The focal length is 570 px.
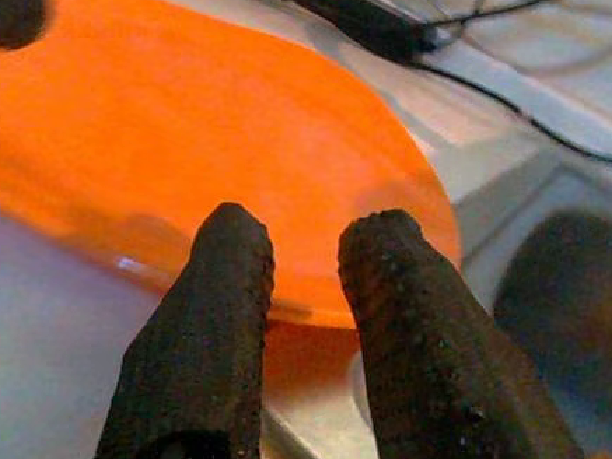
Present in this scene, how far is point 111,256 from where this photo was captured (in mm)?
132

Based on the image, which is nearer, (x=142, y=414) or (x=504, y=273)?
(x=142, y=414)

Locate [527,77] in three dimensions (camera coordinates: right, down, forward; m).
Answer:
(0.200, -0.138, 0.511)

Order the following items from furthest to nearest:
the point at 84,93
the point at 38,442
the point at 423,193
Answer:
the point at 423,193 → the point at 84,93 → the point at 38,442

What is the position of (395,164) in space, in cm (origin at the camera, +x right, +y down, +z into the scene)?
(4.0, -3.0, 25.7)

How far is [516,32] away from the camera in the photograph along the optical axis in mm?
503

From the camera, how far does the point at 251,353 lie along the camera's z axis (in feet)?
0.227

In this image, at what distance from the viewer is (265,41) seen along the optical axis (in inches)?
11.46

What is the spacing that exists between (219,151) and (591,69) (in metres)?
0.405

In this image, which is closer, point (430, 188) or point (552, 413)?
point (552, 413)

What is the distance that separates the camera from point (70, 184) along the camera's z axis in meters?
0.148

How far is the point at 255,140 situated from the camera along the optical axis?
0.228 m

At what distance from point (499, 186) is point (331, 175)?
5.78 inches

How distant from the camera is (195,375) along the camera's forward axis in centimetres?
6.3

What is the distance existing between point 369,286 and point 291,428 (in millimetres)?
50

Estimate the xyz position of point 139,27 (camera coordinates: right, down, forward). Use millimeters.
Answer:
(-78, -95, 252)

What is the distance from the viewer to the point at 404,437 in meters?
0.072

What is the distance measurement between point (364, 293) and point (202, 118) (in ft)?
0.496

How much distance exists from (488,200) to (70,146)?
0.221 m

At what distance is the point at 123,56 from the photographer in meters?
0.226

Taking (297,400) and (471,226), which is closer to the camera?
(297,400)

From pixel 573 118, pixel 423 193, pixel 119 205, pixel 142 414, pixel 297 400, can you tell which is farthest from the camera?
pixel 573 118

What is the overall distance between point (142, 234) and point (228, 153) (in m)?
0.075
